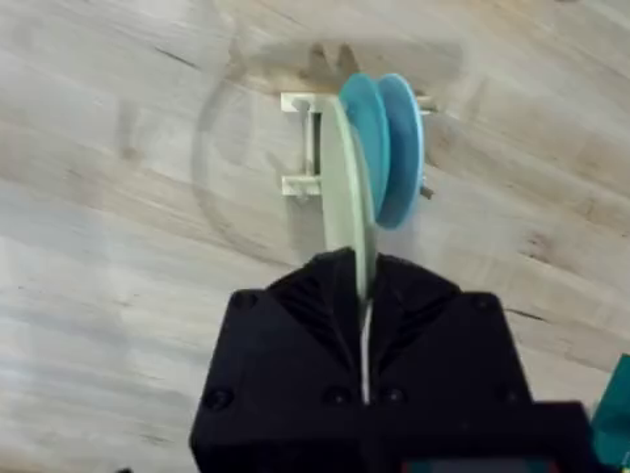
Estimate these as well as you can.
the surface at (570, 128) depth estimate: 43.1 cm
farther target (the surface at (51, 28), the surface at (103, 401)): the surface at (103, 401)
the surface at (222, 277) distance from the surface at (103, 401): 15.8 cm
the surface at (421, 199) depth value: 43.5 cm
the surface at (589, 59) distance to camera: 41.4 cm
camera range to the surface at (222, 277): 43.5 cm
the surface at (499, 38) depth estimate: 40.1 cm
